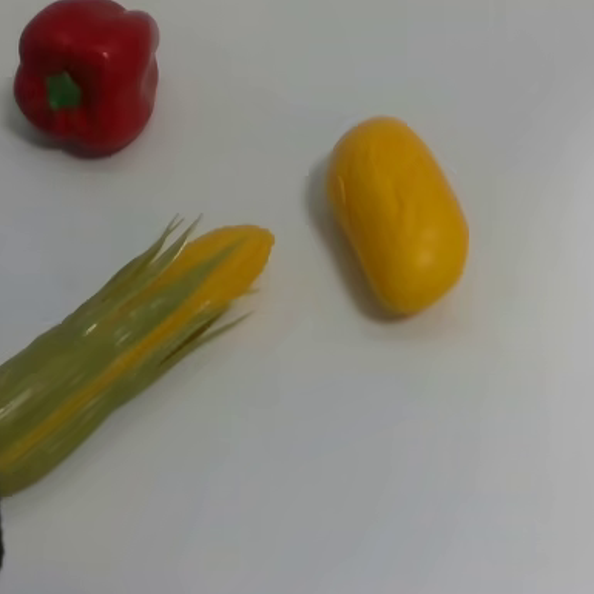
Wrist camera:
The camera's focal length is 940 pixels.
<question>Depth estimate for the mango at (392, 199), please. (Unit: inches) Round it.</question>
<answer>18in</answer>
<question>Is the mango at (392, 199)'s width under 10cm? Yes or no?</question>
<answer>yes</answer>
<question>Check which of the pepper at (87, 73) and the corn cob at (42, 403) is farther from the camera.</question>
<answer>the pepper</answer>
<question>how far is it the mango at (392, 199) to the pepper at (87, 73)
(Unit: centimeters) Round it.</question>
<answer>18cm</answer>
